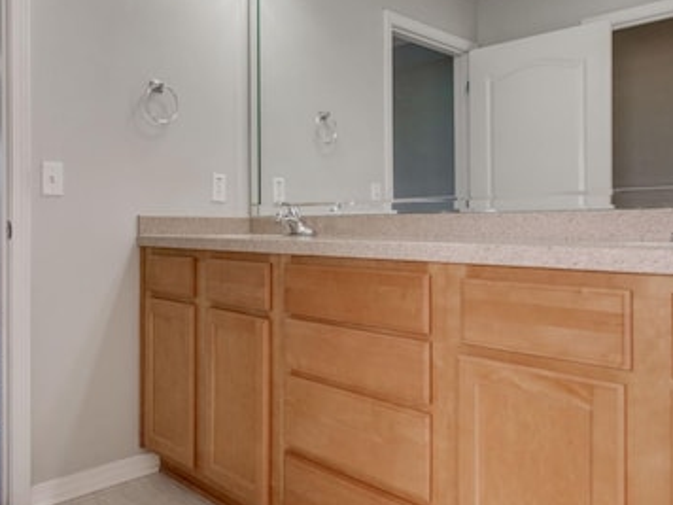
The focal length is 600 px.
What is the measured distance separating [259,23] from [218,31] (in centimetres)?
19

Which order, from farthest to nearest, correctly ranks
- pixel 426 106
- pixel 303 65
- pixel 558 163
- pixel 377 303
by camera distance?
pixel 303 65
pixel 426 106
pixel 558 163
pixel 377 303

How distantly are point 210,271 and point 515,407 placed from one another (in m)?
1.09

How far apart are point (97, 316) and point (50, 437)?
440 millimetres

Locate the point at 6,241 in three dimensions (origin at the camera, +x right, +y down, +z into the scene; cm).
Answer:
(-109, -4, 192)

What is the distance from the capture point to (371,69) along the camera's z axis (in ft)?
7.52

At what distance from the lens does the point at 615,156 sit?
1.63 m

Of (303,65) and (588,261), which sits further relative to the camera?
(303,65)

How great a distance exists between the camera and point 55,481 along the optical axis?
201 centimetres

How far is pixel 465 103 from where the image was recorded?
197 centimetres

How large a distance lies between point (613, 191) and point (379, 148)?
0.85 metres

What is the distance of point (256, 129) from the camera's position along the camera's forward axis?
2.60 meters

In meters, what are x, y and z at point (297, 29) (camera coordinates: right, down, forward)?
(-0.17, -0.92, 2.50)

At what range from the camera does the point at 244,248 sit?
1793mm

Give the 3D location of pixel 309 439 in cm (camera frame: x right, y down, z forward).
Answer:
(-8, 51, 162)

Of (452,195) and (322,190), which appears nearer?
(452,195)

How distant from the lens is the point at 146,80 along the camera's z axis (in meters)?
2.26

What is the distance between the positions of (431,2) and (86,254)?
1.47 m

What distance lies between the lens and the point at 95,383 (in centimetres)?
213

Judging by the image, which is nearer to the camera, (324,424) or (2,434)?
(324,424)

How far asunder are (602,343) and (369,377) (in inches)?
21.9

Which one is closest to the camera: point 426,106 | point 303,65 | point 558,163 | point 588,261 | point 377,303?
point 588,261

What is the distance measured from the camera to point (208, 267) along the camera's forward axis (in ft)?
6.39
